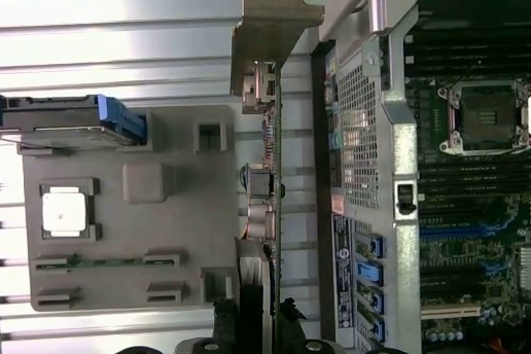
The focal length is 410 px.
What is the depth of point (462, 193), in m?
0.42
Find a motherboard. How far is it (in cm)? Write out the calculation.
Location: (488, 89)
Edge pixels: (484, 30), (497, 324)
Span in pixels = √((497 - 484)² + (324 - 30)²) = 294 px
Physical span ≈ 30.6 cm
Depth = focal length × physical span / span in pixels = 410 × 30.6 / 294 = 42.7 cm
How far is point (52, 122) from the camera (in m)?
0.27
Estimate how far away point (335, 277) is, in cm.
41.9
